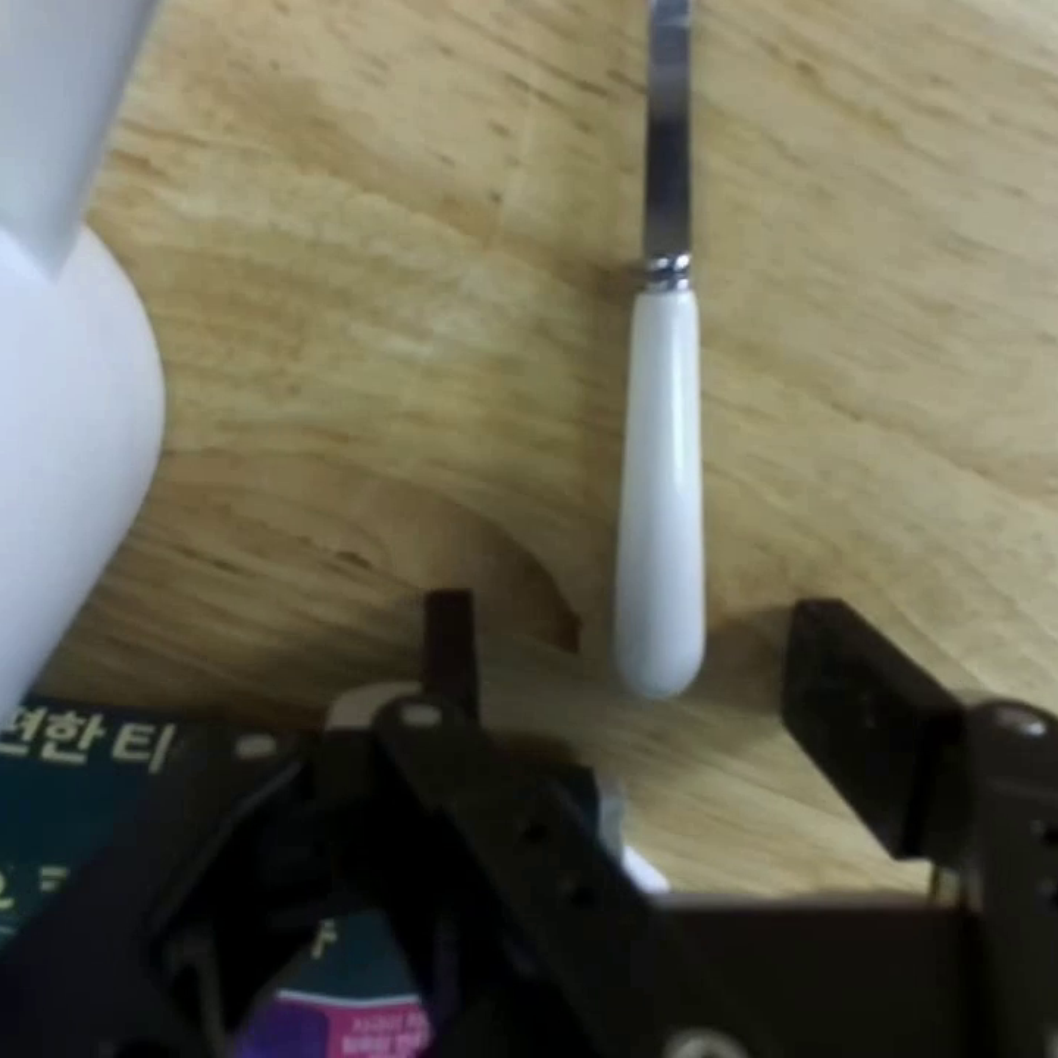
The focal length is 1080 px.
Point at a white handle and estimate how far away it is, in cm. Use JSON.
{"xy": [660, 494], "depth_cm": 15.5}
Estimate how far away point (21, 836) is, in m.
0.15
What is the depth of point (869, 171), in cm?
14.4
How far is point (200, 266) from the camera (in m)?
0.15
